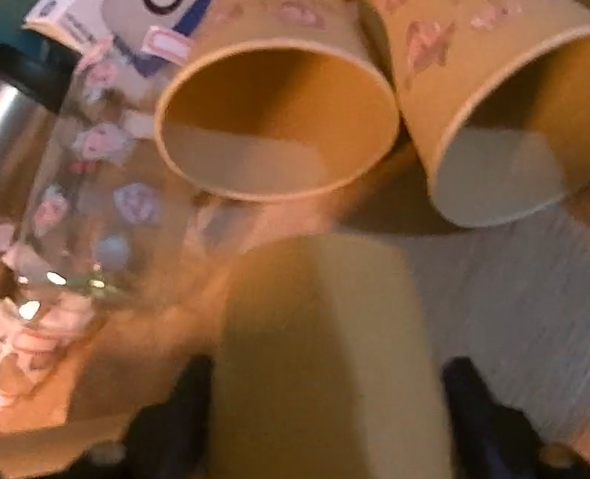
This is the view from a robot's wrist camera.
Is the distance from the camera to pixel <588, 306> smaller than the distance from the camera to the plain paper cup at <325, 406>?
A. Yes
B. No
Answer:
B
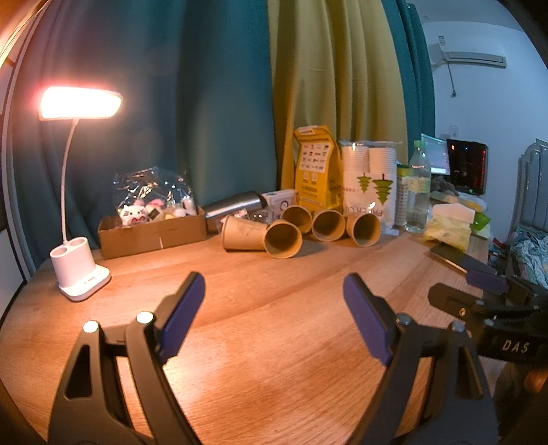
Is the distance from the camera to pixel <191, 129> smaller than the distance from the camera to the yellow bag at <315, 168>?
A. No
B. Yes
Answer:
B
